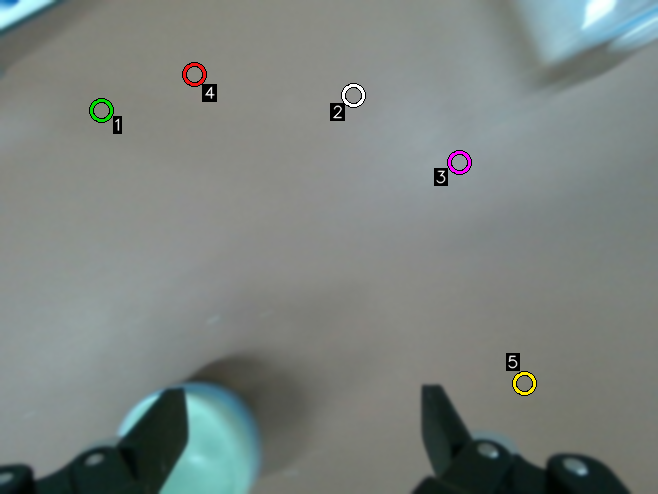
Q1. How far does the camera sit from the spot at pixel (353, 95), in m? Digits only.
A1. 0.408

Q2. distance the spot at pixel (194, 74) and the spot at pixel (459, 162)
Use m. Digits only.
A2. 0.288

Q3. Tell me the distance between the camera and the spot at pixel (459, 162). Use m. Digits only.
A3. 0.407

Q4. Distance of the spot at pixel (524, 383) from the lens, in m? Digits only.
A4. 0.414

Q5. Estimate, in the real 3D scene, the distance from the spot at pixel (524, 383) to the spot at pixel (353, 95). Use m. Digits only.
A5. 0.349

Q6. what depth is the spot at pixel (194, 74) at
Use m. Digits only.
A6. 0.412

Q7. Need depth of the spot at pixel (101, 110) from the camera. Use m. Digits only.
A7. 0.416

